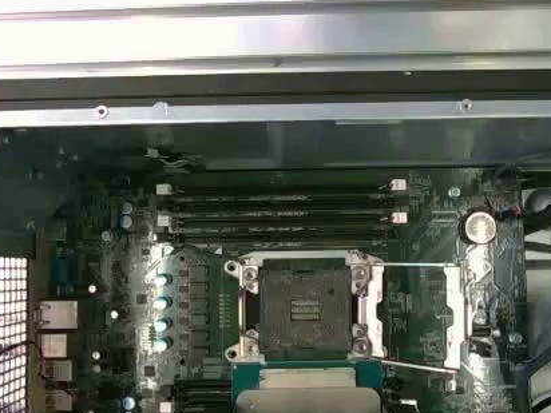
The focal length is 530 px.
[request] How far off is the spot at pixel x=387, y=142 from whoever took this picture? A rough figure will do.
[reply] 279 mm
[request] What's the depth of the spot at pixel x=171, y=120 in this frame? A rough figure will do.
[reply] 203 mm
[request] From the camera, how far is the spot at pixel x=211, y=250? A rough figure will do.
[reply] 344 mm
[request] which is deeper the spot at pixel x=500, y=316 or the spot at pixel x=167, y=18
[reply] the spot at pixel x=167, y=18
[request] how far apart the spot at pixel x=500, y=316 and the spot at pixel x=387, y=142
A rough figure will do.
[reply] 146 mm
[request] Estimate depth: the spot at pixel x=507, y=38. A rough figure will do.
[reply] 378 mm
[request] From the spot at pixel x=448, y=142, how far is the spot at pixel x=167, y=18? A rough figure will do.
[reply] 227 mm
